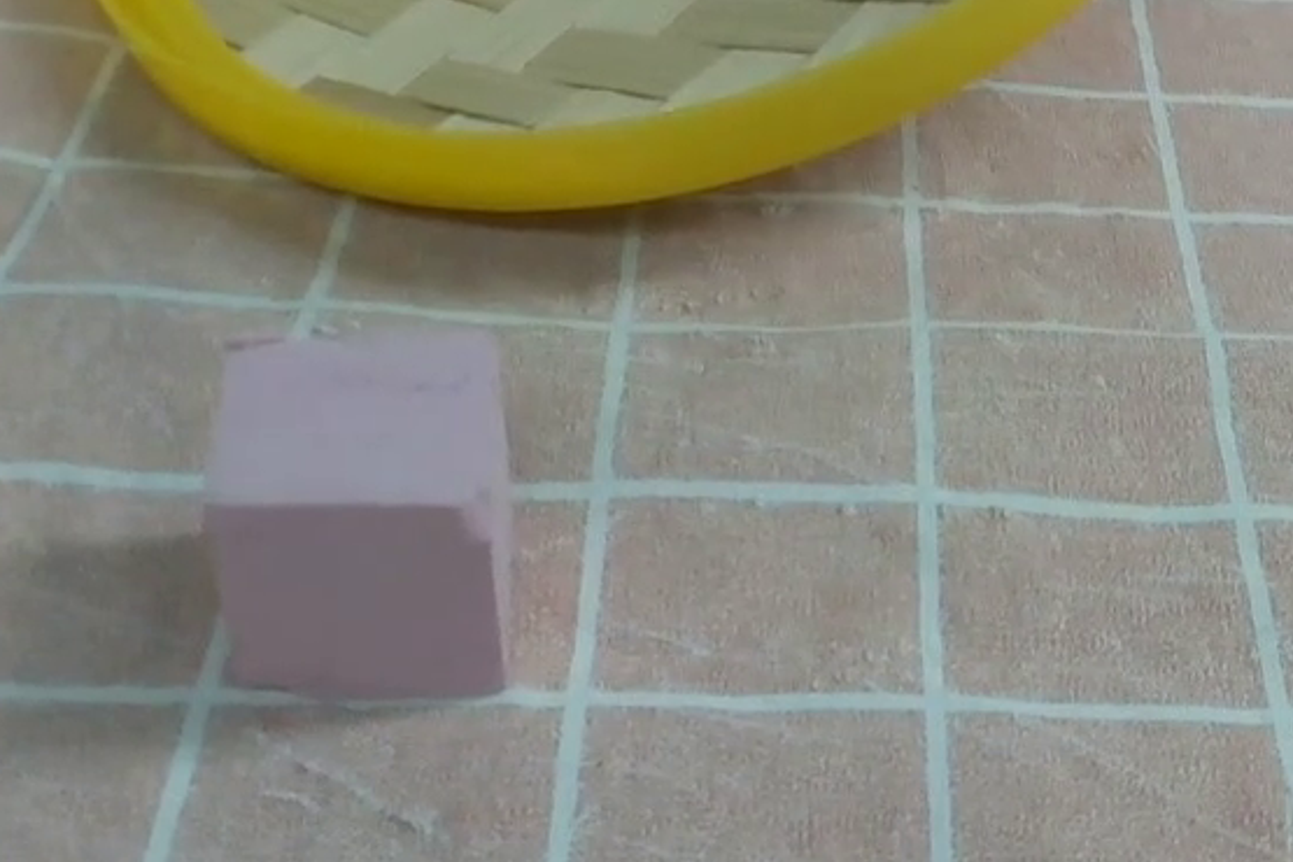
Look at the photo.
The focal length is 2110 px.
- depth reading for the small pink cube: 10 in
